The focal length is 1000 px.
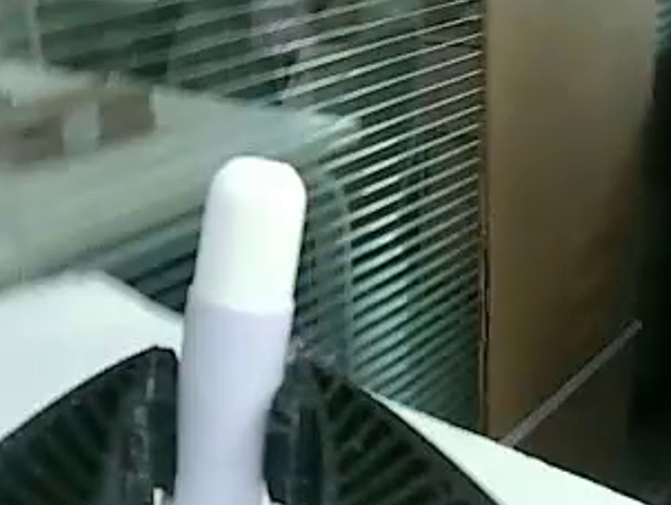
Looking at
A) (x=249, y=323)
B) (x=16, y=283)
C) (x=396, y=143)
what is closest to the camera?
(x=249, y=323)

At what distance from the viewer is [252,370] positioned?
12.5 centimetres

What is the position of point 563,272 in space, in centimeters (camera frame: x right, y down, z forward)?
(29.6, 2.6, 133.1)

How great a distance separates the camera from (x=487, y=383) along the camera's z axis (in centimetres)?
124.7

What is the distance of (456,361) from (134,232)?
1.656 ft

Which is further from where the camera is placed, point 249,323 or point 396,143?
point 396,143

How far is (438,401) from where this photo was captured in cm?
123.6

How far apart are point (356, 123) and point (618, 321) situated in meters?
0.615

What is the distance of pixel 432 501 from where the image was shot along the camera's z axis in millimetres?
104

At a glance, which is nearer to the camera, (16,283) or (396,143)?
(16,283)

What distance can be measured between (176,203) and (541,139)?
0.516 m

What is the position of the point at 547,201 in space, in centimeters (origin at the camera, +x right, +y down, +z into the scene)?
(26.4, -6.4, 127.0)

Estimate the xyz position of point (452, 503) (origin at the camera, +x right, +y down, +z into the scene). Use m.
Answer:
(0.012, 0.026, 0.104)

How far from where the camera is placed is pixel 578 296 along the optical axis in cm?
137.9

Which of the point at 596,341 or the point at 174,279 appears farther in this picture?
the point at 596,341

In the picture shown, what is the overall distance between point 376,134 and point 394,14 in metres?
0.132

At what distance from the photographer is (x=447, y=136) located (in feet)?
3.790

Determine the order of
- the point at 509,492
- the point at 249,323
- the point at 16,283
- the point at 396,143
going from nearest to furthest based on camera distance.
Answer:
the point at 249,323 → the point at 509,492 → the point at 16,283 → the point at 396,143

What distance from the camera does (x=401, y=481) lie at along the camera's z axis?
0.107m

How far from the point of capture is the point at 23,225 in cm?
81.3

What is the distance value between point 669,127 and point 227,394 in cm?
151.1

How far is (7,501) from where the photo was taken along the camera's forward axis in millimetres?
99

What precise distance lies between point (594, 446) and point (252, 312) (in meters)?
1.448
